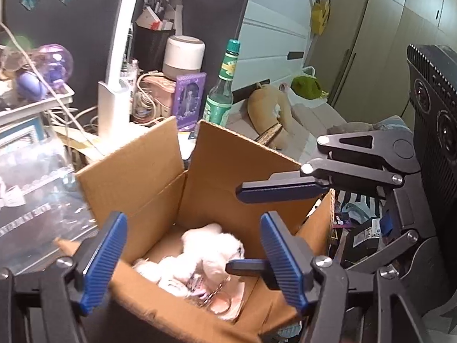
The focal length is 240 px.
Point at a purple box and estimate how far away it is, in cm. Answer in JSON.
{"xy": [189, 98], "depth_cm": 54.5}
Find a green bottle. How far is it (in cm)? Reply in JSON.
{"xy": [222, 87], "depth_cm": 42.7}
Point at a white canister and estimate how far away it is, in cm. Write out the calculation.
Pixel: (183, 55)
Edges: (164, 54), (202, 62)
Size in pixels = √((202 − 164)² + (62 − 54)²) = 39 px
Physical size ≈ 8.8 cm
Depth = focal length × physical size ÷ size in pixels = 240 × 8.8 ÷ 39 = 54.2 cm
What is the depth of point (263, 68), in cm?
99.8
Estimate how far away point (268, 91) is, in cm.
96.7
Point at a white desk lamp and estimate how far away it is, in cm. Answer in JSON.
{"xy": [119, 42], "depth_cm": 35.0}
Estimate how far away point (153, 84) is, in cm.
52.5
